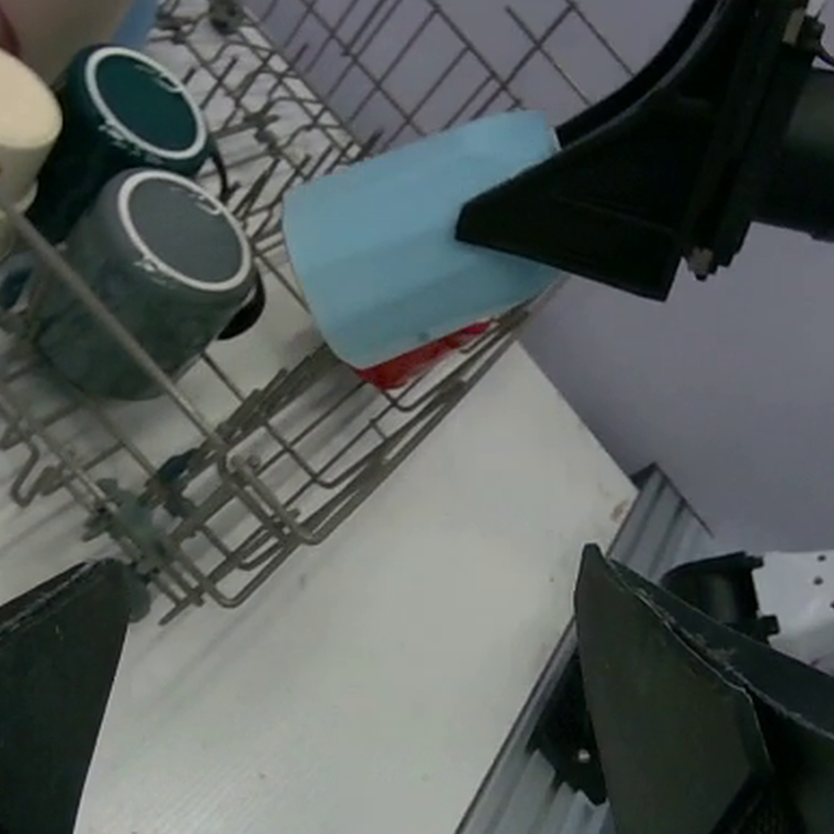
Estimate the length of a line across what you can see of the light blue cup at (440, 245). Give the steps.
Actual size ≈ 7.5 cm
Edge pixels: (403, 147), (471, 325)
Apparent size = √((471 − 403)² + (325 − 147)²) = 191 px
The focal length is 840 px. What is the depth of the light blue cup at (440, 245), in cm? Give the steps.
Depth = focal length × actual size ÷ apparent size = 840 × 7.5 ÷ 191 = 33.0 cm
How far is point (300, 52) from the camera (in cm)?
81.3
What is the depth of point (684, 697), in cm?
10.5
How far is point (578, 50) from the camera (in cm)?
72.4
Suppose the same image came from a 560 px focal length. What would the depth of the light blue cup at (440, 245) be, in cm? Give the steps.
Depth = focal length × actual size ÷ apparent size = 560 × 7.5 ÷ 191 = 22.0 cm
